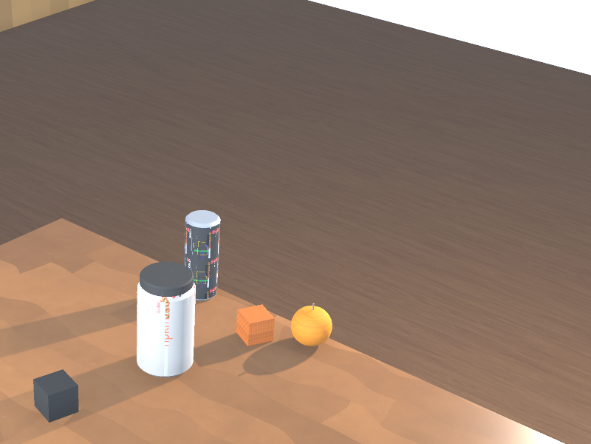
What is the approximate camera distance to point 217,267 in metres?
1.663

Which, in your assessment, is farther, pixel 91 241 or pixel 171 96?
pixel 171 96

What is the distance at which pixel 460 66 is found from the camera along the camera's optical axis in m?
5.716

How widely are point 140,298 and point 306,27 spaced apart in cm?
486.4

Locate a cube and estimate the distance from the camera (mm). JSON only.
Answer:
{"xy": [255, 325], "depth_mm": 1555}

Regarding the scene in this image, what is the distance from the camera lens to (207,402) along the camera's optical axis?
1442 mm

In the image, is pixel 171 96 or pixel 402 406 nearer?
pixel 402 406

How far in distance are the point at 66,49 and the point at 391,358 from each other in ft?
9.816

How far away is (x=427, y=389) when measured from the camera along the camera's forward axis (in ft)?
4.939

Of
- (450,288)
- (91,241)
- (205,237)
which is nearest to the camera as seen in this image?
(205,237)

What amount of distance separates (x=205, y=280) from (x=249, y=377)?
0.210 metres

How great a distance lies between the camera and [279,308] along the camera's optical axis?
11.226 ft

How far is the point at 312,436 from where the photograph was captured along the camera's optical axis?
1.394 m

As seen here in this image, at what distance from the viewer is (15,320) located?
158.6 cm

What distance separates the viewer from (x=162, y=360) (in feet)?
4.809

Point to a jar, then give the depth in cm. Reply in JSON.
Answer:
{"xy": [165, 319], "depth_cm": 143.6}

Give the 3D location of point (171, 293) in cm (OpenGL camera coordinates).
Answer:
(-16.3, -9.4, -142.4)

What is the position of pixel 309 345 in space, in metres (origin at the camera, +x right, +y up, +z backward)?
(0.021, -0.180, -1.570)

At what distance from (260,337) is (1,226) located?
2.414m
